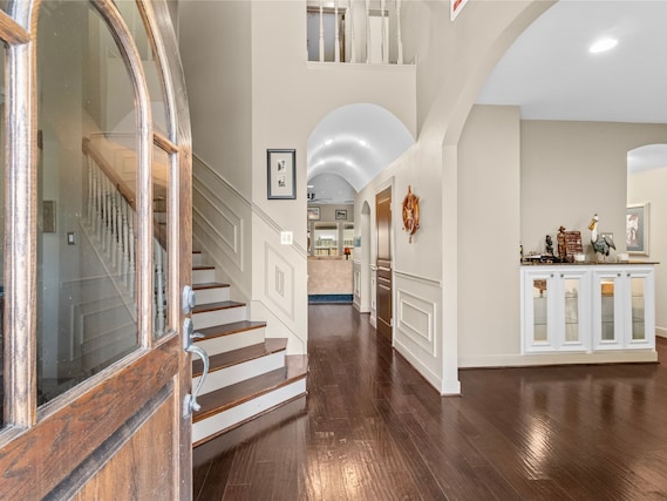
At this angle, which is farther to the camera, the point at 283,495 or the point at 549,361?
the point at 549,361

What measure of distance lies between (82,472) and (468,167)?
3767 mm

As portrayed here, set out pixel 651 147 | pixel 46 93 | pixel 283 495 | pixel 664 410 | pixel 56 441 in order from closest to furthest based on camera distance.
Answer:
pixel 56 441 < pixel 46 93 < pixel 283 495 < pixel 664 410 < pixel 651 147

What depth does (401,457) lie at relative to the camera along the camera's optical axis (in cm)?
213

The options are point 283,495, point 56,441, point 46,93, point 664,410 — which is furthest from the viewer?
point 664,410

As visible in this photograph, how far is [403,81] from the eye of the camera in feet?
11.6

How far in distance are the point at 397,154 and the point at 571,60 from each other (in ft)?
6.13

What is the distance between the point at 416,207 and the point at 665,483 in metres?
2.55

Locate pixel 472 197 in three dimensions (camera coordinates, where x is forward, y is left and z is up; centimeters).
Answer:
(370, -141, 53)

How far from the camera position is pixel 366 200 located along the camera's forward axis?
21.4ft

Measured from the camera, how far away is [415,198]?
3.69 metres

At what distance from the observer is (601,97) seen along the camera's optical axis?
3.57 m

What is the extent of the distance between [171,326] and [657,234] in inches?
257

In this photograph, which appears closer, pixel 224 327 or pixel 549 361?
pixel 224 327

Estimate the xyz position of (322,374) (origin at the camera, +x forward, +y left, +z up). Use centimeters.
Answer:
(347, 10, -119)

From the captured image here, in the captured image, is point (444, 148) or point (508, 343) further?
point (508, 343)

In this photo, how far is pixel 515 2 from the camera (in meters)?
2.02

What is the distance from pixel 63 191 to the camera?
0.78 metres

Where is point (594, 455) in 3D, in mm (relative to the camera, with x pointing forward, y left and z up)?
(2174, -1543, -1213)

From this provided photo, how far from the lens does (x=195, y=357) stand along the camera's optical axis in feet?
8.15

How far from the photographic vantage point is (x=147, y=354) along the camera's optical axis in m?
0.84

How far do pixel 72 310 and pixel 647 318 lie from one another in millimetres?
5079

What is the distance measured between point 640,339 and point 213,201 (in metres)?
4.69
